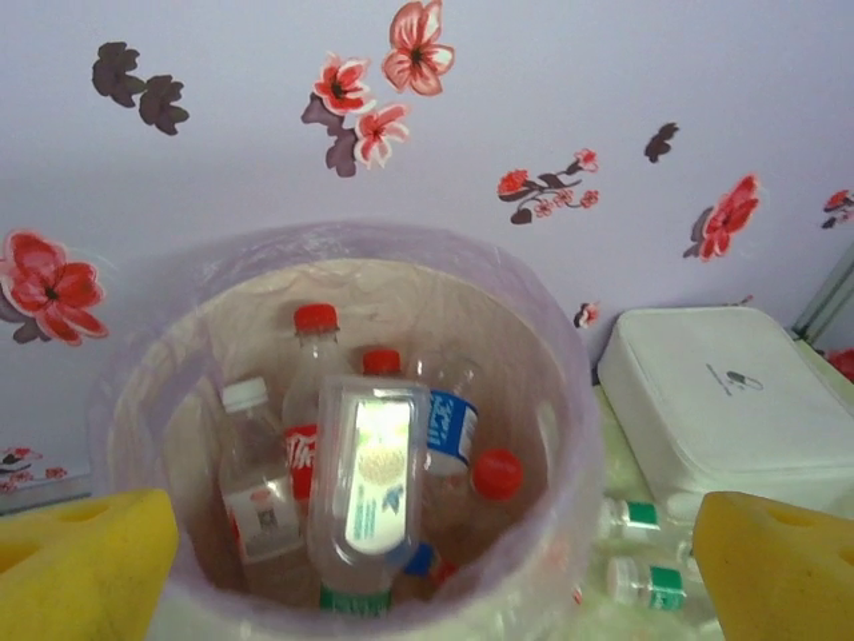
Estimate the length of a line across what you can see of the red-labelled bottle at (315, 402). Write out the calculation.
Actual size ≈ 14.1 cm
Endpoints: (302, 509), (328, 305)
Size in the image = √((328 - 302)² + (509 - 305)²) = 206 px
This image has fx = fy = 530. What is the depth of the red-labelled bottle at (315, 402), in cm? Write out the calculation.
Depth = focal length × actual size / size in the image = 530 × 14.1 / 206 = 36.3 cm
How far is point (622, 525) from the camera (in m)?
0.53
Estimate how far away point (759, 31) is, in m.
0.48
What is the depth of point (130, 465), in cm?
26.7
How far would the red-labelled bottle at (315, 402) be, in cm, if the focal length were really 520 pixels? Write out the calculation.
Depth = focal length × actual size / size in the image = 520 × 14.1 / 206 = 35.6 cm
